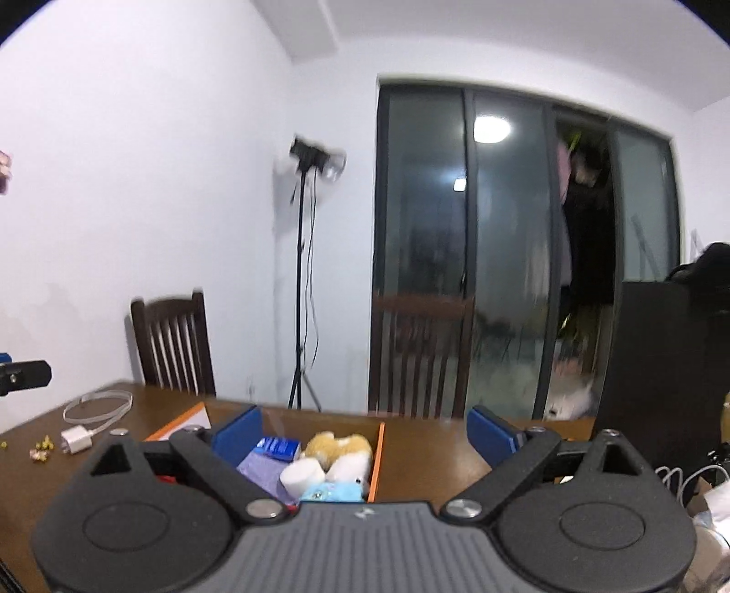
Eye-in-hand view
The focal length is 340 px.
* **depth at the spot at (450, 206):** 2.0 meters
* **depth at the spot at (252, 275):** 1.7 meters
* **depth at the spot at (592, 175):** 2.3 meters
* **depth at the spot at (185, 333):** 1.1 meters
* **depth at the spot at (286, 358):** 2.1 meters
